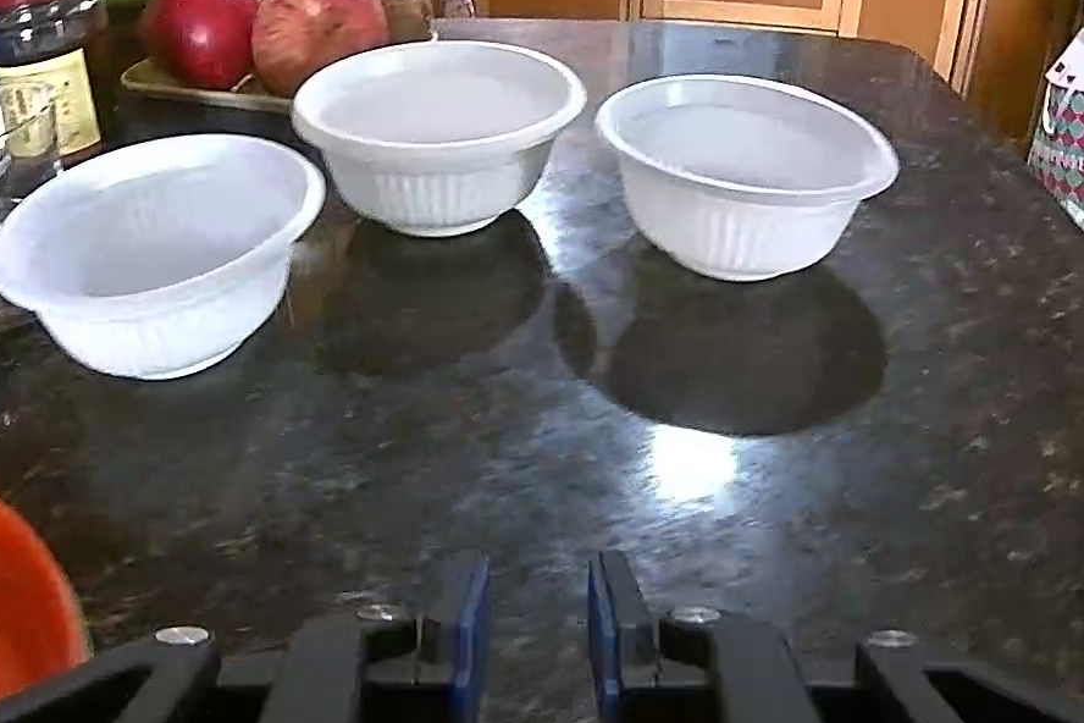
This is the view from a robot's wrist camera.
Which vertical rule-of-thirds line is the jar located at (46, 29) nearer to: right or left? left
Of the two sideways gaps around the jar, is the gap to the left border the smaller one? yes
